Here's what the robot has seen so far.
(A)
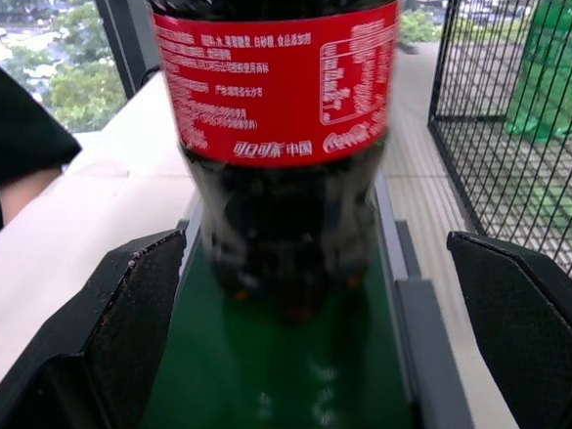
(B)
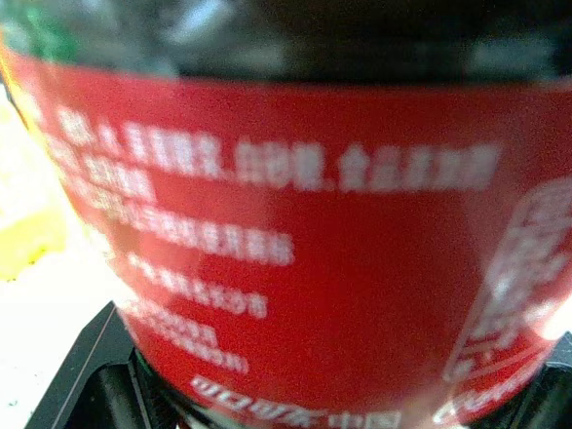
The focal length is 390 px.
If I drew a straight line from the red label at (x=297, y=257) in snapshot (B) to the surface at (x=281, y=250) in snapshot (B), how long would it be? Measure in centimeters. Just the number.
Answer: 0.2
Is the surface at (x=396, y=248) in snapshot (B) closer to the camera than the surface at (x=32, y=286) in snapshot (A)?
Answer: yes
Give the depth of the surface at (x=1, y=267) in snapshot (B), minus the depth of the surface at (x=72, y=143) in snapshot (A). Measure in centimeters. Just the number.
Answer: -35.4
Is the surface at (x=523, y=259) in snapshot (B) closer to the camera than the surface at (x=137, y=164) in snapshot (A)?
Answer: yes
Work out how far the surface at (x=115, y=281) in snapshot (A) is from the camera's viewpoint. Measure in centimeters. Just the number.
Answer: 6.6
